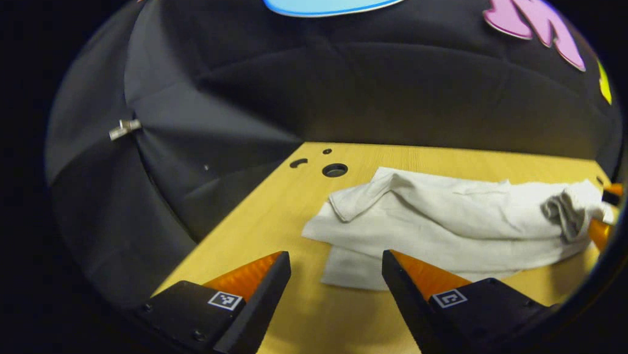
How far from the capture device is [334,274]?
0.665 feet

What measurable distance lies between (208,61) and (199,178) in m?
0.382

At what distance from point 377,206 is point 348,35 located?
1.075ft

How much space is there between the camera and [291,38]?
278mm

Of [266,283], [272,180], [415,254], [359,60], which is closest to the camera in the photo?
[266,283]

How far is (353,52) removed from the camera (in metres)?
0.275

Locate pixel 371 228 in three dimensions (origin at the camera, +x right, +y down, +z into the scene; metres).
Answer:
(0.076, 0.080, 0.247)

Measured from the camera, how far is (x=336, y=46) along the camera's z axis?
0.898 ft

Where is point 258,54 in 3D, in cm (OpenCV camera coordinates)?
(-12.6, -28.7, 32.4)

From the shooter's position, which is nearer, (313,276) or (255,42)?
(313,276)

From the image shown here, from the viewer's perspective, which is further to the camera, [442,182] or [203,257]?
[442,182]

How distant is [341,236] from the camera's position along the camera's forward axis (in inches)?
9.82

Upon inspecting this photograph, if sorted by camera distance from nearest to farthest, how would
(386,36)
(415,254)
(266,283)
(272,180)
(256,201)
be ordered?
(266,283), (415,254), (386,36), (256,201), (272,180)

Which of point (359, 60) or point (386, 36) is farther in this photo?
point (359, 60)

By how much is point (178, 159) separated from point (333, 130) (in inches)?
18.25

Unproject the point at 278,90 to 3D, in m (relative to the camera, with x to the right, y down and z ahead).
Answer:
(-0.086, -0.220, 0.399)

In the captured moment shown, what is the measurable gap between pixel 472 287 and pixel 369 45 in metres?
0.376

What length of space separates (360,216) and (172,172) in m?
0.553

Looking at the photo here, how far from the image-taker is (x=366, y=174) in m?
0.372

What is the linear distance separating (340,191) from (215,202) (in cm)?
46.3

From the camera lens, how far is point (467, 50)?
17.9 centimetres

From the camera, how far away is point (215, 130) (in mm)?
489

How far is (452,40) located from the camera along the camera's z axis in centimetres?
17.9
